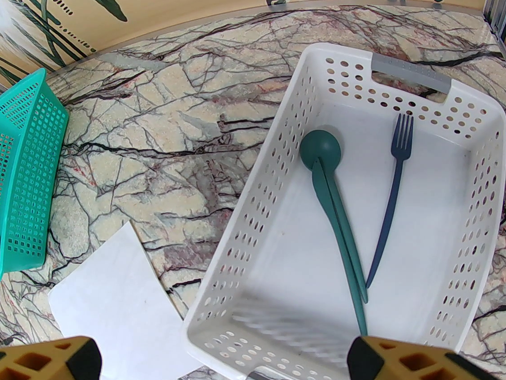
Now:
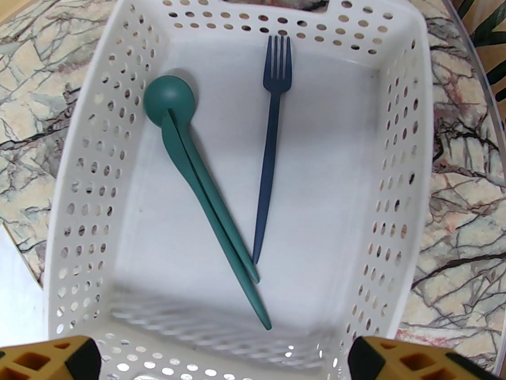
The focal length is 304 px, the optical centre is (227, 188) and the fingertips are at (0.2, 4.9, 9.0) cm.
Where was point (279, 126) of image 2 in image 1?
[399, 186]
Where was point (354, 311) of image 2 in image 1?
[431, 332]
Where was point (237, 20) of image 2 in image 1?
[379, 97]
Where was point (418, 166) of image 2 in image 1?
[491, 225]
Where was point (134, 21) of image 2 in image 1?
[306, 81]
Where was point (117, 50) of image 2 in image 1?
[295, 101]
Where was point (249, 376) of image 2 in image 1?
out of view
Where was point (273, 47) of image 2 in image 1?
[401, 123]
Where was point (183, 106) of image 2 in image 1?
[333, 157]
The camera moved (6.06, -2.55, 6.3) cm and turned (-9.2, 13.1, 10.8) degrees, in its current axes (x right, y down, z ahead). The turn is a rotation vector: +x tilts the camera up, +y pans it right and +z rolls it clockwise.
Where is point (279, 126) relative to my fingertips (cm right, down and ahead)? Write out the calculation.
Same point in image 1: (399, 186)
Lens distortion: too large to triangulate
Estimated depth ≈ 22.5 cm
Right of the camera = (x − centre x) × depth / focal length = (279 − 227) × 22.5 / 304 = 3.8 cm
Down from the camera = (y − centre y) × depth / focal length = (126 − 188) × 22.5 / 304 = -4.6 cm
Offset = (right, down, depth) − fingertips = (3.8, -4.6, 22.5) − (0.2, 4.9, 9.0) = (3.6, -9.5, 13.5) cm
Would closing now pinch that exact spot? no
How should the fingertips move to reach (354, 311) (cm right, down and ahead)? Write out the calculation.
Same point in image 1: (431, 332)
Lens distortion: too large to triangulate
Estimated depth ≈ 18.8 cm
Right of the camera ≈ 9.1 cm
Down from the camera ≈ 8.8 cm
Offset = (right, down, depth) − fingertips = (9.1, 8.8, 18.8) − (0.2, 4.9, 9.0) = (8.9, 3.9, 9.8) cm
Would closing now pinch that exact spot? no
